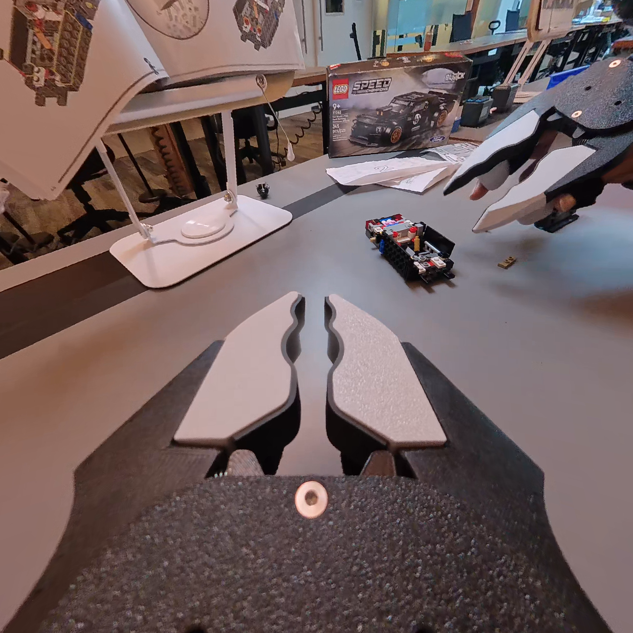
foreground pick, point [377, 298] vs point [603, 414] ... point [603, 414]
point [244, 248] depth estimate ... 354 millimeters
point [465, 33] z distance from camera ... 3391 millimeters
